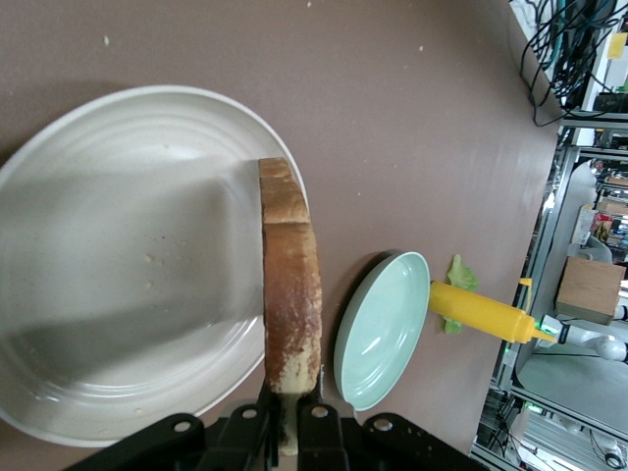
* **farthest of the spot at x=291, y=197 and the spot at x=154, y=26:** The spot at x=154, y=26
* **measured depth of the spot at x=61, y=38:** 167 millimetres
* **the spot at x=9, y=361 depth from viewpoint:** 160 millimetres
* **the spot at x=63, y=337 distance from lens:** 181 millimetres
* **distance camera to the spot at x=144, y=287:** 213 millimetres
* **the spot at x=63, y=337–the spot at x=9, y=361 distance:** 23 millimetres
